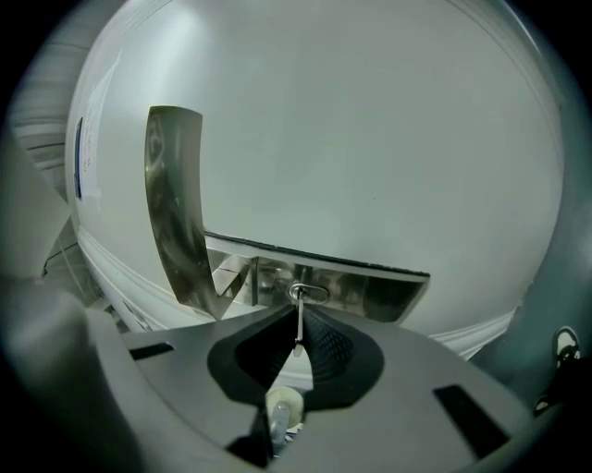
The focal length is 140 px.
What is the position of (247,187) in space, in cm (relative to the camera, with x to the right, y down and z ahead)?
(-4.2, -3.9, 10.7)

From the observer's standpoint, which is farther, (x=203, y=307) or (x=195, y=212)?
(x=203, y=307)

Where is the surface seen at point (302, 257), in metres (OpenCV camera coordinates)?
(0.004, 0.018, 0.119)

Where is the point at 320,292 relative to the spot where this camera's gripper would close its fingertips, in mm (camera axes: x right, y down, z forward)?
(27, 0, 18)

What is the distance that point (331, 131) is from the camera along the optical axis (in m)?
0.087

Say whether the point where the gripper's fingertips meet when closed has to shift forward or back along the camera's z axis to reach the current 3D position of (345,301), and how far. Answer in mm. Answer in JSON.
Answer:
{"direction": "forward", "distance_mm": 20}

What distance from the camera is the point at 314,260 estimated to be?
118 millimetres

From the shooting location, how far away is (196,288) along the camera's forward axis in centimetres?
8.7

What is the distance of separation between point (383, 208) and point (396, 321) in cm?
14.6

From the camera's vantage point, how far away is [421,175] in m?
0.087

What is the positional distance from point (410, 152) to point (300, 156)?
87 mm

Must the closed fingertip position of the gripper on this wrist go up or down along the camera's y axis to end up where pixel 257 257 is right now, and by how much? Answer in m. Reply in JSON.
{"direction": "up", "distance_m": 0.034}

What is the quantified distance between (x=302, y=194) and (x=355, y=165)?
46 mm

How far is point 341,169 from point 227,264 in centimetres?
12.7

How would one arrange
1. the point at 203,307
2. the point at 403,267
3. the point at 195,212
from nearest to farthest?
the point at 195,212 → the point at 203,307 → the point at 403,267

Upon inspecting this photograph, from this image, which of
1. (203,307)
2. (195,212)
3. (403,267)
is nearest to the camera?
(195,212)

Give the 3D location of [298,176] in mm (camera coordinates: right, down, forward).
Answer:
(0, -44, 101)

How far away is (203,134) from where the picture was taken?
0.309 ft

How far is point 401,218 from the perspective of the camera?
0.101 meters

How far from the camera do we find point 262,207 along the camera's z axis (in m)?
0.112

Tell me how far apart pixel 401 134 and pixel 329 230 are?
3.84 inches

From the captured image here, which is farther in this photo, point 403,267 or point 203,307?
point 403,267

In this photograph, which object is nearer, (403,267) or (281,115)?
(281,115)

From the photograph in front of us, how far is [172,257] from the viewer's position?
0.221 feet

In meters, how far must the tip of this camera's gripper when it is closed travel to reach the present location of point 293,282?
0.020

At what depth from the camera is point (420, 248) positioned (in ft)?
0.352
